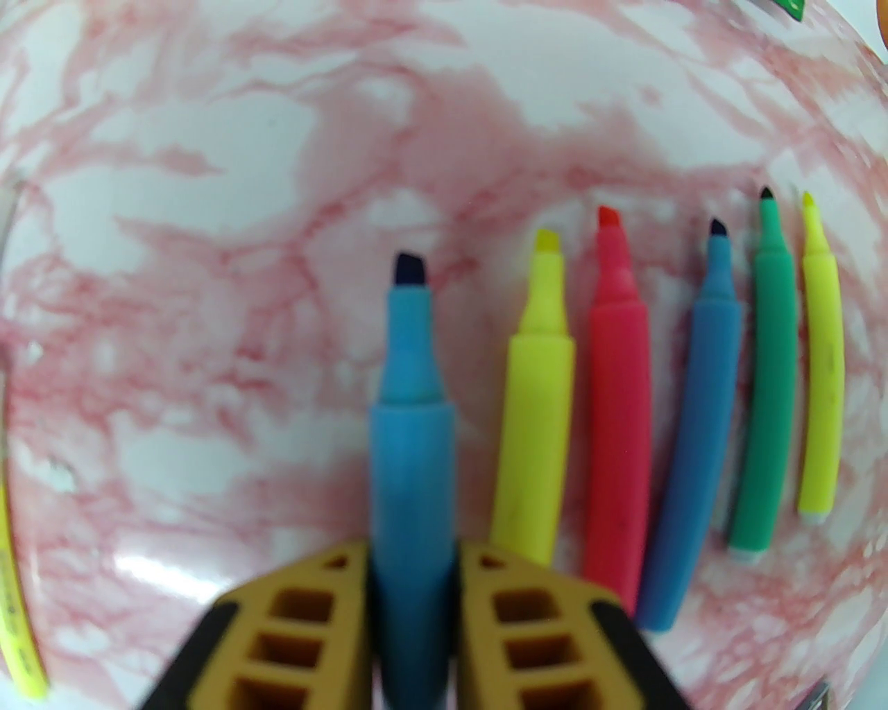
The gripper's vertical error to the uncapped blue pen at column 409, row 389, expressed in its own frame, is 0.04 m up.
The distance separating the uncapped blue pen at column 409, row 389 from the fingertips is 0.04 m.
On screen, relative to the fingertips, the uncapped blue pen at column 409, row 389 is higher.
